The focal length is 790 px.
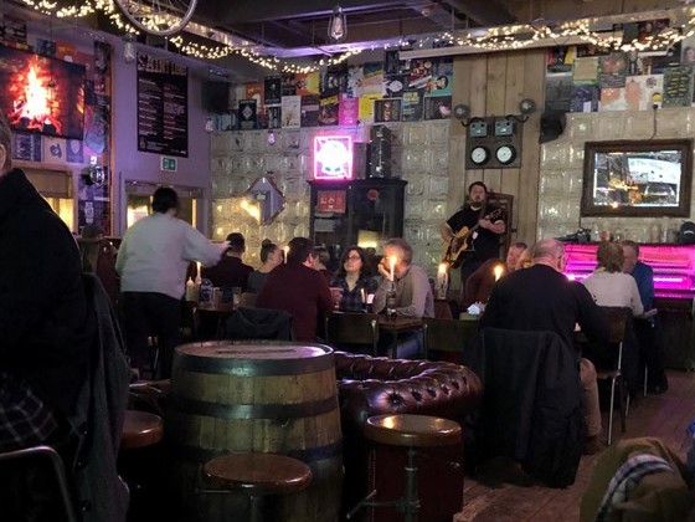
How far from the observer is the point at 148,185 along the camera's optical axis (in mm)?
10062

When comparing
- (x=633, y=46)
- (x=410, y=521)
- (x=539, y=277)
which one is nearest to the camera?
(x=410, y=521)

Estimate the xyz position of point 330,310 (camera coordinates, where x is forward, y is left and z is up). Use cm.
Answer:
(533, 11, -33)

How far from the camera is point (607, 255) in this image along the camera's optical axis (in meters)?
6.38

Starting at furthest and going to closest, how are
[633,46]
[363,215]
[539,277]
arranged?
1. [363,215]
2. [633,46]
3. [539,277]

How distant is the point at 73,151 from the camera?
898 cm

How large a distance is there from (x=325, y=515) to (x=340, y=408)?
1.78 ft

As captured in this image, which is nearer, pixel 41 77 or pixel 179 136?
pixel 41 77

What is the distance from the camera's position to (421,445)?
281 cm

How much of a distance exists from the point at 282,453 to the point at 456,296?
5585 mm

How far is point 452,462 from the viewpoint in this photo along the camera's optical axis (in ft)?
10.9

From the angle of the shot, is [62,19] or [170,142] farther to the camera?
[170,142]

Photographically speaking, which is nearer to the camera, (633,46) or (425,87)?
(633,46)

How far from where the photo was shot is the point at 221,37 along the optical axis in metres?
8.45

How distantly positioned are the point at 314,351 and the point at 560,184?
680 centimetres

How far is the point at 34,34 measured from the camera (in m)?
8.49

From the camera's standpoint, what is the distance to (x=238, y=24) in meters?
8.86

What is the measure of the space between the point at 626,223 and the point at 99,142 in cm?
610

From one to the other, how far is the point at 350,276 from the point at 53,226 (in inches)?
182

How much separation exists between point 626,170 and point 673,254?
42.2 inches

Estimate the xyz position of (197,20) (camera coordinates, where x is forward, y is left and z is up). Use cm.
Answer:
(822, 156, 251)

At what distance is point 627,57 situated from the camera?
8.70 metres

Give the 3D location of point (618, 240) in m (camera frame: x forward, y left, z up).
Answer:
(8.43, -2.85, 0.22)
